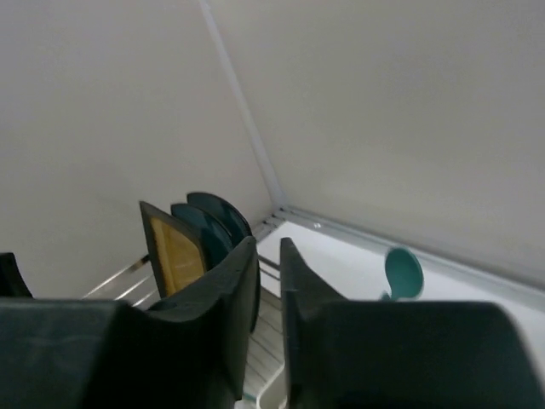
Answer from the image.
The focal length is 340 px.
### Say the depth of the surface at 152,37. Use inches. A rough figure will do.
23 inches

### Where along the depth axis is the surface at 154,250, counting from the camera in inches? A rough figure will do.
20 inches

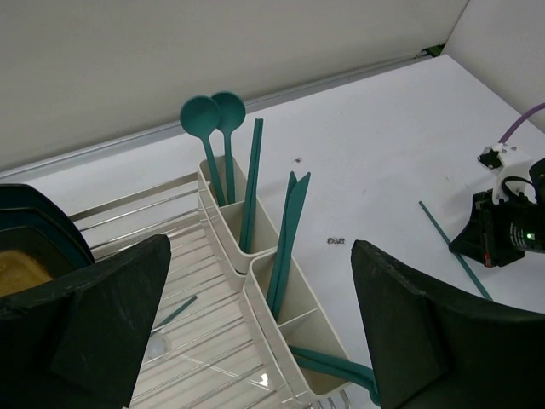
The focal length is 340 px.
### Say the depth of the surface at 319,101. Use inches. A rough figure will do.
28 inches

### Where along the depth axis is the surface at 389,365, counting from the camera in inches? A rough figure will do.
4 inches

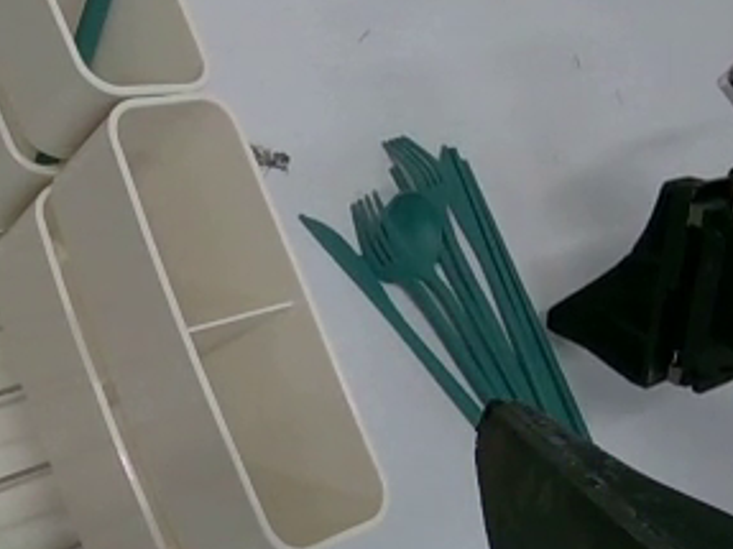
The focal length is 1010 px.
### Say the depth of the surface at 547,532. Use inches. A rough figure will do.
5 inches

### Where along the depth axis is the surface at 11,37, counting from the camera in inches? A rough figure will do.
11 inches

